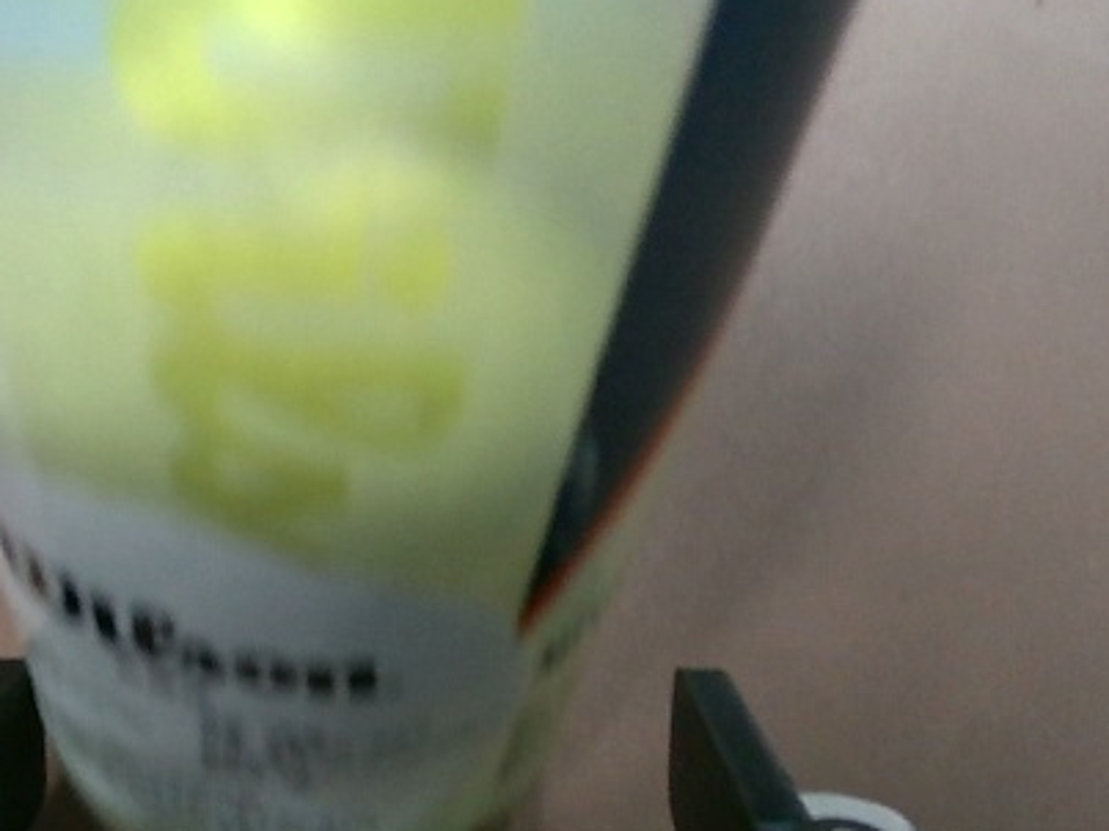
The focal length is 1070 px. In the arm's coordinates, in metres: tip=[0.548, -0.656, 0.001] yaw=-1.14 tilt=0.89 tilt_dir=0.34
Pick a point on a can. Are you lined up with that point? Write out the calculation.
Can: at (339, 703)
Where the gripper would land, going straight down: (358, 751)
Offset right in the picture: about -0.004 m
Offset up in the picture: about -0.027 m, ignoring height (the point only appears above the landing spot because of the viewpoint)
Picture right, in the arm's axes = (cos(yaw), sin(yaw)) = (cos(-1.14), sin(-1.14)) = (0.418, -0.909)
Picture up, in the arm's axes = (-sin(yaw), cos(yaw)) = (0.909, 0.418)
Move = offset right * picture right + offset up * picture up = -0.004 * (0.418, -0.909) + (-0.027) * (0.909, 0.418) = (-0.026, -0.008) m
New position = tip + move = (0.548, -0.656) + (-0.026, -0.008) = (0.522, -0.664) m
Length of the move = sqrt((-0.026)^2 + (-0.008)^2) = 0.027 m
Lined up (within 0.02 m)? 0.027 >= 0.02, so no
